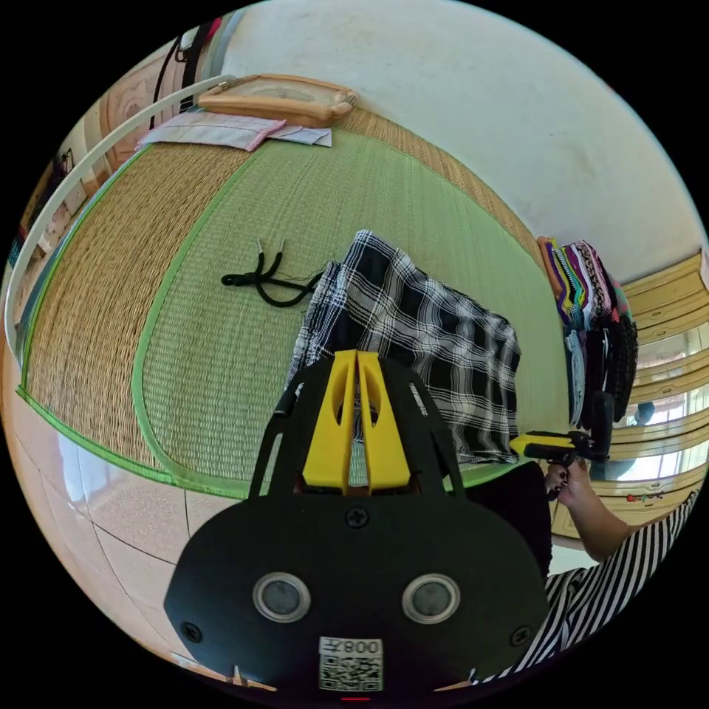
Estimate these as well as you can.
Q: How far away from the viewer does the spot at (206,374) sit?
A: The camera is 0.192 m from the spot at (206,374).
Q: Camera distance of the spot at (436,259)?
A: About 0.370 m.
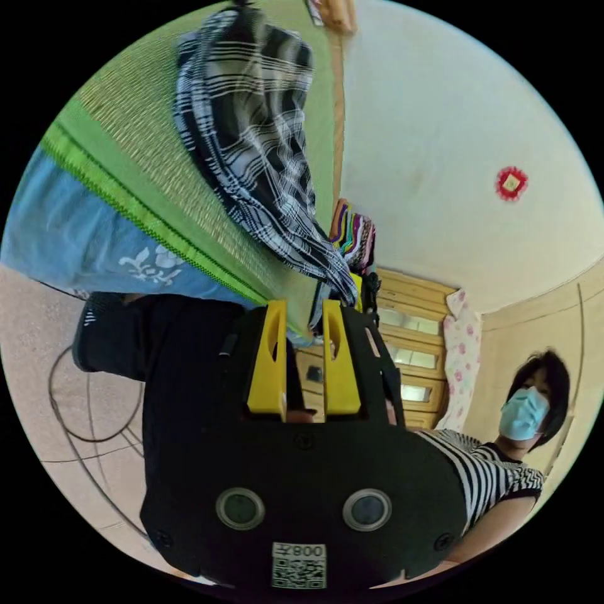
Q: How far away from the viewer does the spot at (408,216) sit?
A: The camera is 1.210 m from the spot at (408,216).
Q: Camera distance of the spot at (421,308)?
A: About 2.003 m.
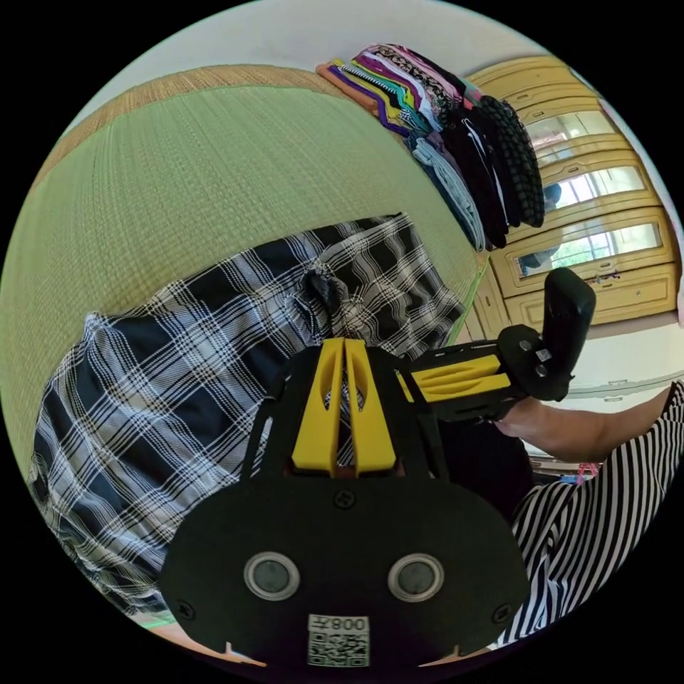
Q: How far away from the viewer does the spot at (330,254) sit?
A: The camera is 0.247 m from the spot at (330,254).
Q: Camera distance of the spot at (367,429)?
A: About 0.072 m.
